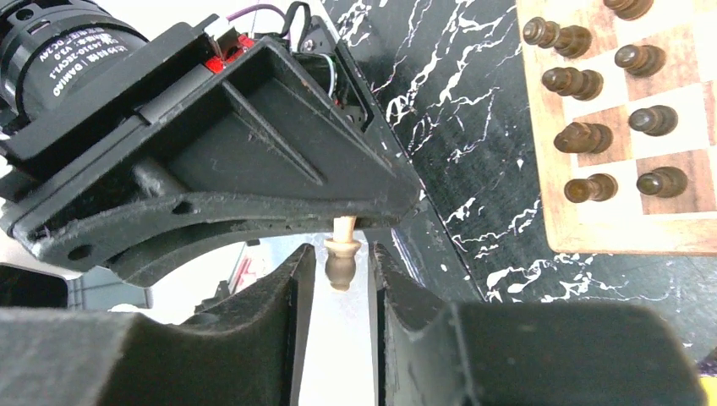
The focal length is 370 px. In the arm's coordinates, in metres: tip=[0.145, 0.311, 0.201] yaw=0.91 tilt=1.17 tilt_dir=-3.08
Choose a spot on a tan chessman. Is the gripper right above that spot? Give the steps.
Tan chessman: pixel (342, 247)
Where the gripper would land: (551, 217)
Error right in the picture ≈ 0.007 m (as if seen from straight overhead; perspective puts the point's pixel left of the landing spot)
Error up in the picture ≈ 0.003 m
Picture right, in the arm's axes = (cos(yaw), sin(yaw)) = (cos(0.91), sin(0.91)) = (0.614, 0.790)
Picture up, in the arm's axes = (-sin(yaw), cos(yaw)) = (-0.790, 0.614)
Move = error right × picture right + error up × picture up = 0.007 × (0.614, 0.790) + 0.003 × (-0.790, 0.614) = (0.002, 0.007) m
New position = tip + move = (0.145, 0.311) + (0.002, 0.007) = (0.147, 0.318) m
Length of the move = √(0.002² + 0.007²) = 0.007 m
Lined up (within 0.02 m)? 0.007 < 0.02, so yes
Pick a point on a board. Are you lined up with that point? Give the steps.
Board: pixel (636, 223)
Where the gripper would land: (551, 217)
Error right in the picture ≈ 0.047 m
Error up in the picture ≈ 0.002 m
Picture right, in the arm's axes = (cos(yaw), sin(yaw)) = (cos(0.91), sin(0.91)) = (0.614, 0.790)
Picture up, in the arm's axes = (-sin(yaw), cos(yaw)) = (-0.790, 0.614)
Move = error right × picture right + error up × picture up = 0.047 × (0.614, 0.790) + 0.002 × (-0.790, 0.614) = (0.027, 0.038) m
New position = tip + move = (0.145, 0.311) + (0.027, 0.038) = (0.172, 0.349) m
Length of the move = √(0.027² + 0.038²) = 0.047 m
Lined up (within 0.02 m)? 0.047 ≥ 0.02, so no
